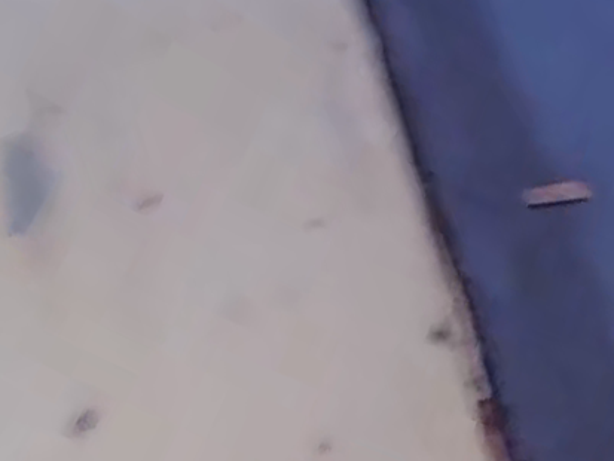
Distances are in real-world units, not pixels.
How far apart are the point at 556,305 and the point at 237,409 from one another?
1.49m

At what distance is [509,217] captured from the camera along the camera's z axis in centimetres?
202.7

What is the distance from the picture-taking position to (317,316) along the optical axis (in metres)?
0.72

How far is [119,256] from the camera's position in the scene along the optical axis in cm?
75.4

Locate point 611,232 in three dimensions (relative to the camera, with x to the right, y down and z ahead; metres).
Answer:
(0.631, 0.007, 2.025)

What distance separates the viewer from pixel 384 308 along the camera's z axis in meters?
0.72

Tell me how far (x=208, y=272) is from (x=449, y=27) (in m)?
1.47

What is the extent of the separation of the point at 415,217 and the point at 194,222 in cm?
15.7

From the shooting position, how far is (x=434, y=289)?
71.7cm

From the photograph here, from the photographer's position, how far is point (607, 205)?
2.00m

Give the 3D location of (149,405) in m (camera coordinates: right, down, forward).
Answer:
(-0.096, 0.113, 0.702)

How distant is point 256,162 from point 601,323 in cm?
151.1

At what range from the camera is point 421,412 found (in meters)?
0.69

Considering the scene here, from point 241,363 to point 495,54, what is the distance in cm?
149.9

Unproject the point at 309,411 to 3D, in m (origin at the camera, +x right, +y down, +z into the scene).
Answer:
(0.005, 0.120, 0.694)

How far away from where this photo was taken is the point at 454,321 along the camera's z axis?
0.71 m

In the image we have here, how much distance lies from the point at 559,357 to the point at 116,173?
4.935 ft

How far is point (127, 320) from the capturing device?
73.0 cm
